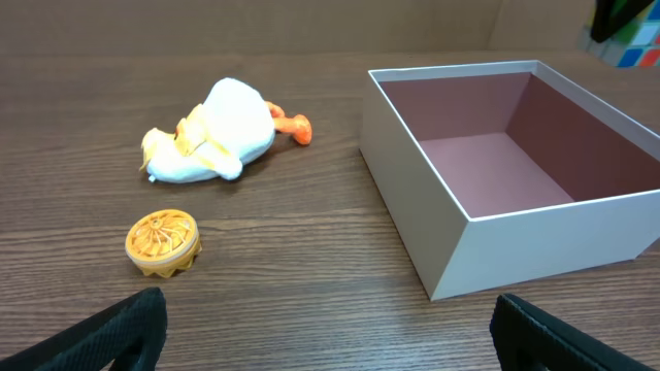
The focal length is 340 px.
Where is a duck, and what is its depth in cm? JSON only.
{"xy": [221, 138], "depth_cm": 30.2}
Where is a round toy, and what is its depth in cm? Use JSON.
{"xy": [163, 246], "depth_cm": 24.4}
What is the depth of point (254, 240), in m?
0.282
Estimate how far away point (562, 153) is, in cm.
33.1
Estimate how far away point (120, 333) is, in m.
0.075
